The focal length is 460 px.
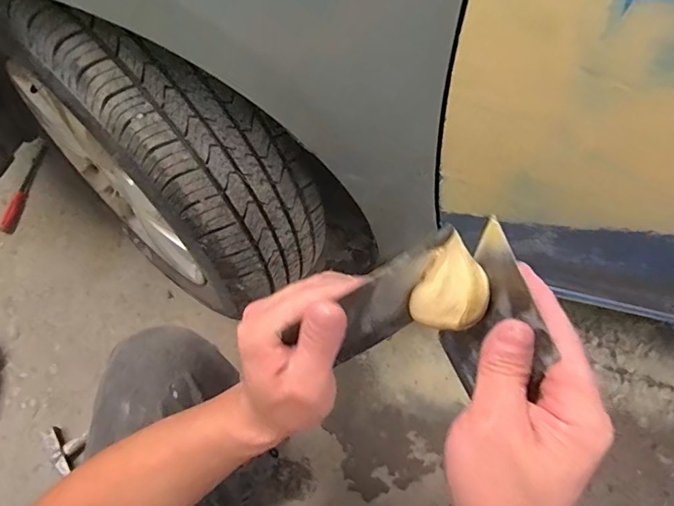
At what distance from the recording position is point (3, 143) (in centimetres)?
81.4

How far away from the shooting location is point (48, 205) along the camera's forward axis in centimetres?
102.4

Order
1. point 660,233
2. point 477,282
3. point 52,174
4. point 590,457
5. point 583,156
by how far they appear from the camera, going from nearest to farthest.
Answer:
point 590,457 → point 477,282 → point 583,156 → point 660,233 → point 52,174

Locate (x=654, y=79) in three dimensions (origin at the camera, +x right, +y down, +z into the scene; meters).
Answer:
(0.202, -0.111, 0.320)

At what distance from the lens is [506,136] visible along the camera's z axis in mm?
398

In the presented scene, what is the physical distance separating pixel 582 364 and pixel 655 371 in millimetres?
825

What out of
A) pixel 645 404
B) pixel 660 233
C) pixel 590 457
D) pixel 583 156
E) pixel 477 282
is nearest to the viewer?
pixel 590 457

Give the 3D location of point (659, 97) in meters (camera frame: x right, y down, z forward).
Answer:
(0.211, -0.102, 0.329)

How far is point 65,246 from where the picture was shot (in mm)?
994

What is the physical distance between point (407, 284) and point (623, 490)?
30.39 inches

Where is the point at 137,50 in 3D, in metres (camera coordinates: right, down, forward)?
(-0.197, -0.197, 0.441)

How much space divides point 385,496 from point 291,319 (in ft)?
2.201

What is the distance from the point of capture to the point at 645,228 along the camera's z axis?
1.514 ft

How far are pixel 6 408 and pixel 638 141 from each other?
103.2cm

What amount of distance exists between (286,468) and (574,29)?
2.402 ft

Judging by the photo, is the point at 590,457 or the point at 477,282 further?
the point at 477,282

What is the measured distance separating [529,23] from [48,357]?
95.1cm

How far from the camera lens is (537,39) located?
1.042ft

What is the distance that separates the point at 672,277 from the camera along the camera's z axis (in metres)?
0.543

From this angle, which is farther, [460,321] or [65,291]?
[65,291]

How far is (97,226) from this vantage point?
101.8 cm

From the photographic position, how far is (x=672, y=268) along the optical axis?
52.1 cm

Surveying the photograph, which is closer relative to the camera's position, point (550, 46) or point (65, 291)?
point (550, 46)
